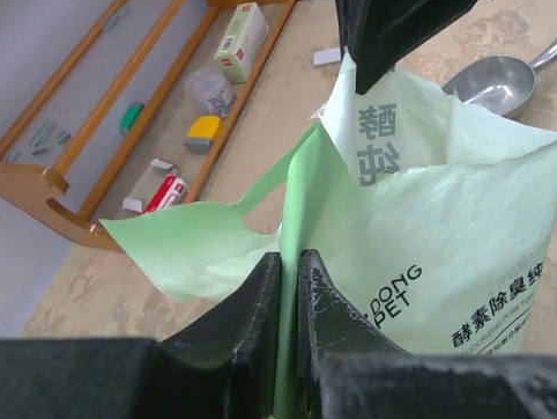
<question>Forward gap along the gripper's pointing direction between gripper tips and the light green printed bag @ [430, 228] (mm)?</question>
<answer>Around 43 millimetres</answer>
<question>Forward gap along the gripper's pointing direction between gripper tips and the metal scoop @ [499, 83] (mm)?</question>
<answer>Around 334 millimetres</answer>
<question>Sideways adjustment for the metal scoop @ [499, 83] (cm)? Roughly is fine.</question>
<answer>21 centimetres right</answer>
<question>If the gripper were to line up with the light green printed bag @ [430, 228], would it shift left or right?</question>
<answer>Right</answer>
